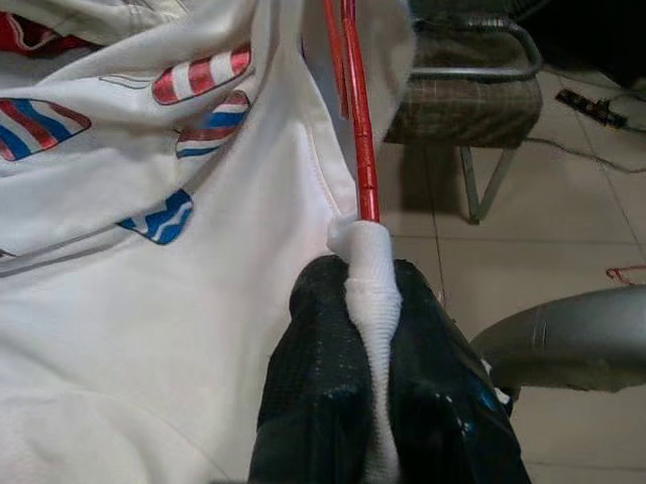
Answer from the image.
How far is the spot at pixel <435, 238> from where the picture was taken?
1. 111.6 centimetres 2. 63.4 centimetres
1
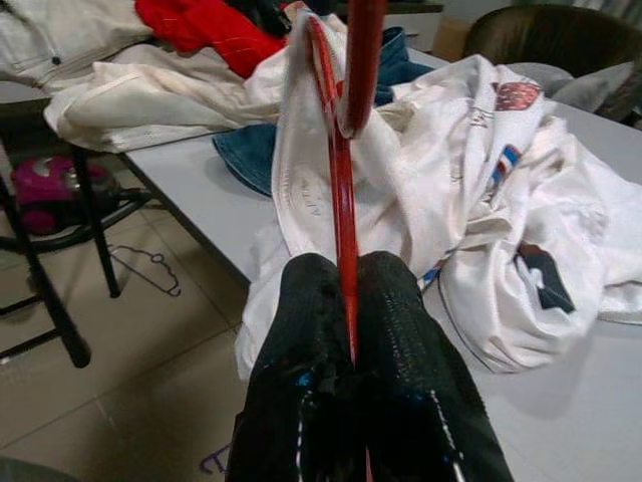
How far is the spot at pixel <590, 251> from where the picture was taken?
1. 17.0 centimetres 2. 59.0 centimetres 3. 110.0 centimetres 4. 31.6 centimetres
4
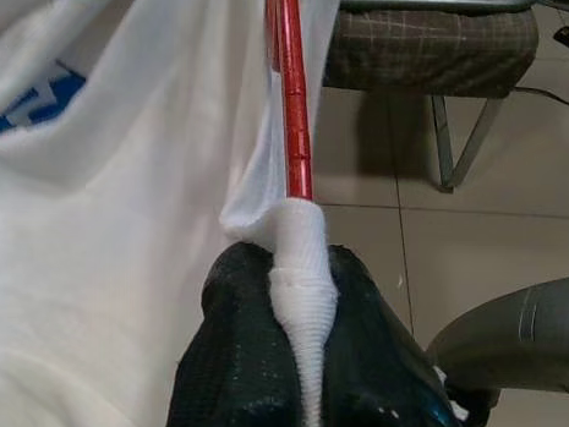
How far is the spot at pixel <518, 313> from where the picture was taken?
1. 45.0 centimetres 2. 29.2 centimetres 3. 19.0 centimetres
1
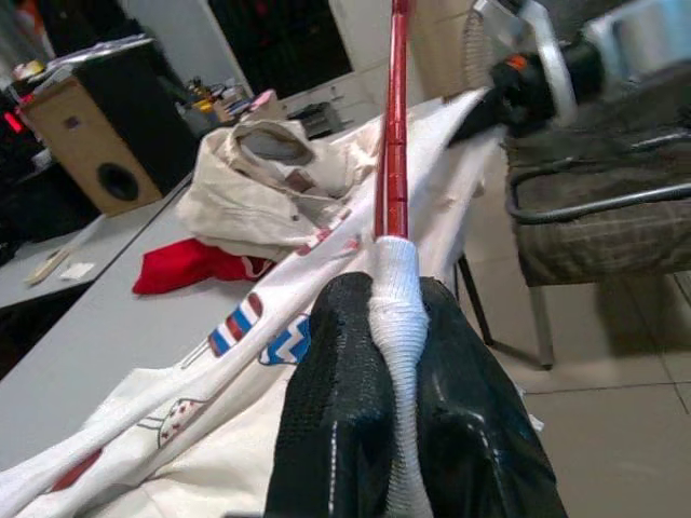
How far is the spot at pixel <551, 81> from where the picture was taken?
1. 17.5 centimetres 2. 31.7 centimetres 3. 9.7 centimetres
2
